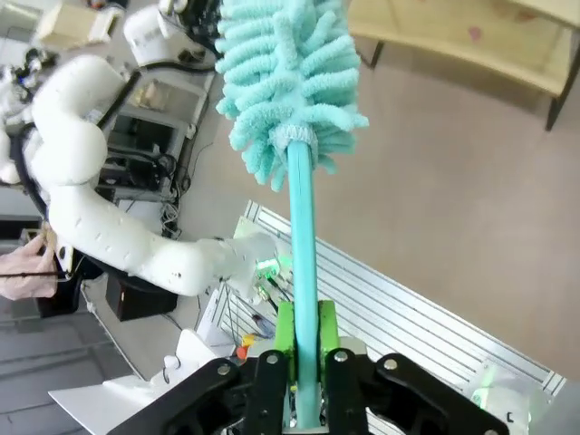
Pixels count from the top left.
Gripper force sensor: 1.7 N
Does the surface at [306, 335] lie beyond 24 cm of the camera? Nope.
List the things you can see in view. I can see a teal duster, a black gripper with green fingertips, a white robot arm, a slatted metal surface, a light wooden table, a pinkish plastic bag and some cables.
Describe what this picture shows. A gripper with green fingertips holds a fluffy light teal duster by its handle, with a white robot arm and a metal-slatted surface behind it.
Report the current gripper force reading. The gripper force sensor reads 1.7 N.
